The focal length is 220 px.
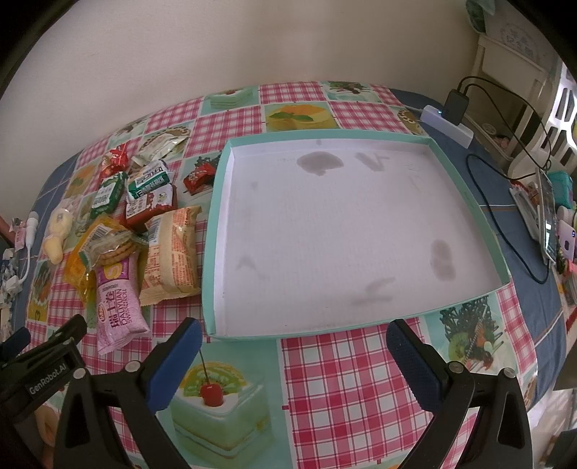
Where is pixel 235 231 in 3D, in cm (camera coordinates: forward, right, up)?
(21.2, -5.5, 2.2)

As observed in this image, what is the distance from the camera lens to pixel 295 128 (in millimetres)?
298

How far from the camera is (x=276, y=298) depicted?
180 millimetres

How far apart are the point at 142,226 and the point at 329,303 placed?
215mm

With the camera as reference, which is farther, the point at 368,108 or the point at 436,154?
the point at 368,108

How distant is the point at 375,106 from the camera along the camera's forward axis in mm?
334

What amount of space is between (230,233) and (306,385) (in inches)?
6.03

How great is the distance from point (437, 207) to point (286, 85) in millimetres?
368

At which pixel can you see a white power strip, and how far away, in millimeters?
(447, 125), 294 millimeters

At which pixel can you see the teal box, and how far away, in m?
(220,180), 0.213 m

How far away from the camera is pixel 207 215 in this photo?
8.88 inches

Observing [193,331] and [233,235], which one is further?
[233,235]

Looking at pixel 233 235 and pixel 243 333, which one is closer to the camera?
pixel 243 333

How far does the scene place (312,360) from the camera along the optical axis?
156mm

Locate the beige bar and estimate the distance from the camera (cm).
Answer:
(173,253), 16.6 cm

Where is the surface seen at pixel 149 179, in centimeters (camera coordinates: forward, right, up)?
(22.7, -18.1, 9.5)

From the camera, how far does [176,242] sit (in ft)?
0.564

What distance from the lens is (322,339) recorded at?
0.165 m

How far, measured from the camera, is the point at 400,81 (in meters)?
0.379

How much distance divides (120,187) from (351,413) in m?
0.397
